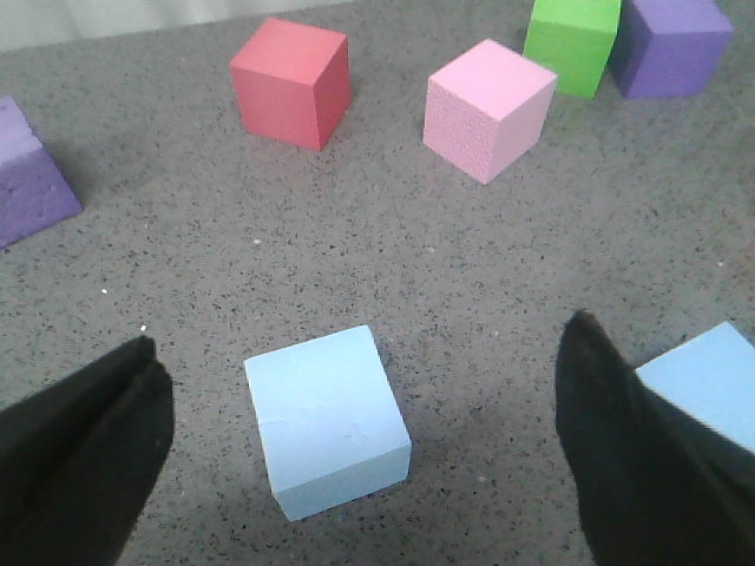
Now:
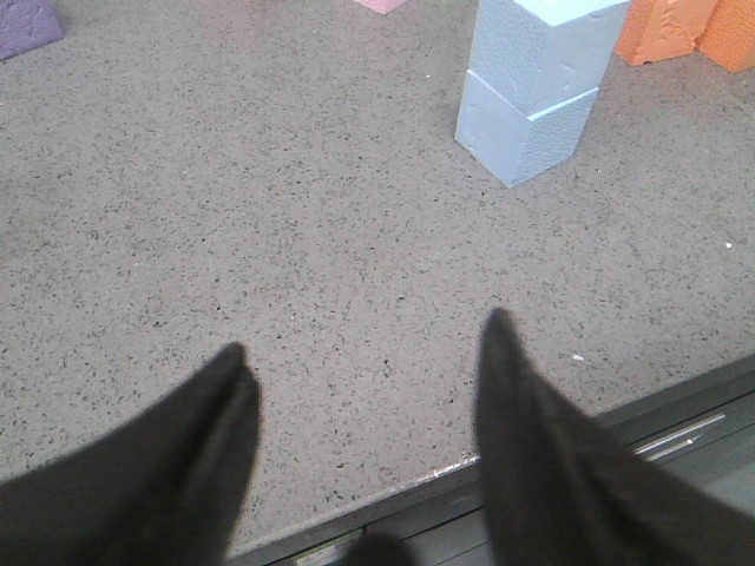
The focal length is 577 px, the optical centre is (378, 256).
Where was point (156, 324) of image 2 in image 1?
out of view
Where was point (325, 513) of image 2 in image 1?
out of view
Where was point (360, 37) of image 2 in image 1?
[454, 221]
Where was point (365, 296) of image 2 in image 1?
out of view
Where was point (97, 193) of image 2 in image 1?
hidden
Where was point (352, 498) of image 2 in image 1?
out of view
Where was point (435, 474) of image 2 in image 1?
out of view
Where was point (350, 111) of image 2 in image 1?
[442, 358]
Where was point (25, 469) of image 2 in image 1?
out of view
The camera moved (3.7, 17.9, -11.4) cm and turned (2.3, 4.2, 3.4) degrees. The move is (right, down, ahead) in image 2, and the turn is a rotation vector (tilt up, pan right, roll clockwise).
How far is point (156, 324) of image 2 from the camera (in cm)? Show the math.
Same point in image 1: out of view, so can't triangulate
Estimated depth ≈ 32.4 cm
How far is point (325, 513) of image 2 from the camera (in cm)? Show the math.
Same point in image 1: out of view, so can't triangulate
Estimated depth ≈ 26.7 cm
